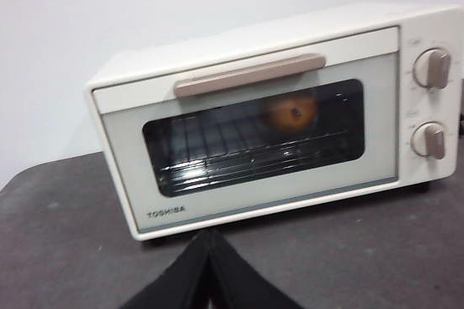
Input: hmm, the bar handle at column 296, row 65... left of my hand or right?
Output: right
Input: How much further along its pointing direction must the tool tip go to reach the level of the bar handle? Report lengths in centimetres. Digits only.
Output: 23.7
Input: up or down, end-effector frame, gripper line to the bar handle, how far
Report lengths in centimetres.
Output: up 3.8
